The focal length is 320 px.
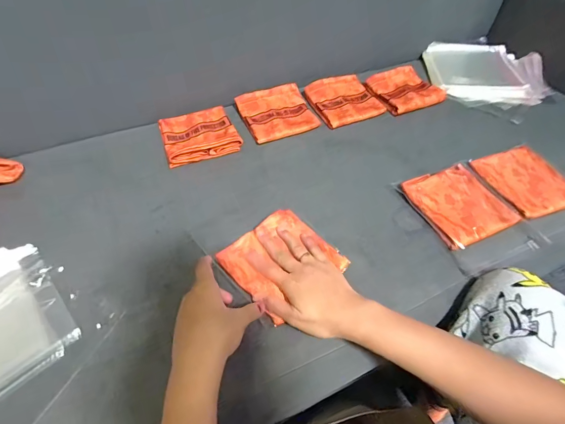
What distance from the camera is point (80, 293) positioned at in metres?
0.382

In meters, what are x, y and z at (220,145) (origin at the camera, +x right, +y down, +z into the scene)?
(-0.103, -0.110, 0.524)

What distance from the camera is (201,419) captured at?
0.229m

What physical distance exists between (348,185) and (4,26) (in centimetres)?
68.3

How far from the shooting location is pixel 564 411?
24.8 cm

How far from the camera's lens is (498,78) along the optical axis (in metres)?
0.719

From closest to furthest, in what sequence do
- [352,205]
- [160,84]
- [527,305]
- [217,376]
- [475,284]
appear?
[217,376] < [527,305] < [475,284] < [352,205] < [160,84]

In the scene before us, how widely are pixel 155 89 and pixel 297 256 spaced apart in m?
0.603

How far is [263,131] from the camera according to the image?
560 mm

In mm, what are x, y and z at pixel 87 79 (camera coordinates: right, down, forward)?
(-425, -288, 688)

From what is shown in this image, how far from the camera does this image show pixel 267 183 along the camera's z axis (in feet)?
1.659

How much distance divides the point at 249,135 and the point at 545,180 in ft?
1.583

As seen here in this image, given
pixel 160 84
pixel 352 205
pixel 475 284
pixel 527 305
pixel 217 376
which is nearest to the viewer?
pixel 217 376

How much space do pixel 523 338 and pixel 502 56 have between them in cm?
69.5

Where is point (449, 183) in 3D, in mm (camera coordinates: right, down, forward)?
(252, -42, 475)

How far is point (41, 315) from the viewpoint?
0.364 meters

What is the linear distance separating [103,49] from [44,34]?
0.344 feet

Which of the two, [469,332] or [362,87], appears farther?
[362,87]

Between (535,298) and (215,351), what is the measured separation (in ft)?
1.126

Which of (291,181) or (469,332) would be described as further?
(291,181)

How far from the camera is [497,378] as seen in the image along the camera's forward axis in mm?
275

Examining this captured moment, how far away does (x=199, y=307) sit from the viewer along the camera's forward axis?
0.288 metres

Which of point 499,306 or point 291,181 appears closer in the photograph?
point 499,306
